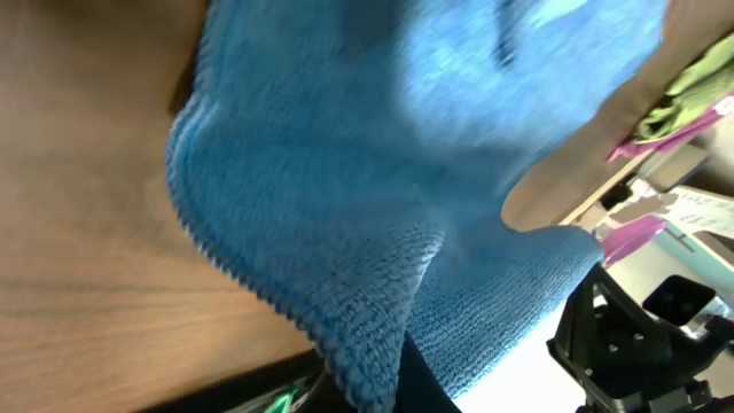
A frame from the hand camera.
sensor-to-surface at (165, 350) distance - 17 cm
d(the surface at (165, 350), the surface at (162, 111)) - 13 cm
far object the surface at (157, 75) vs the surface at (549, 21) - the surface at (549, 21)
